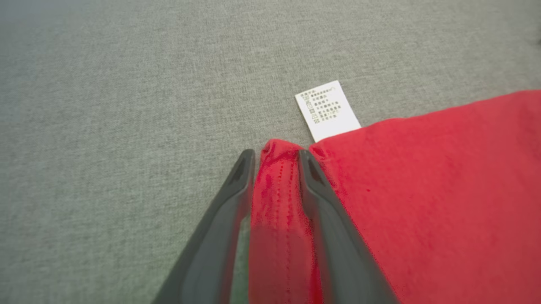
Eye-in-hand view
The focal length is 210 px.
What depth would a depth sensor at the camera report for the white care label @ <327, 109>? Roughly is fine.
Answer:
approx. 11 centimetres
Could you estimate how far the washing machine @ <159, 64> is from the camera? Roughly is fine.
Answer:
no washing machine in view
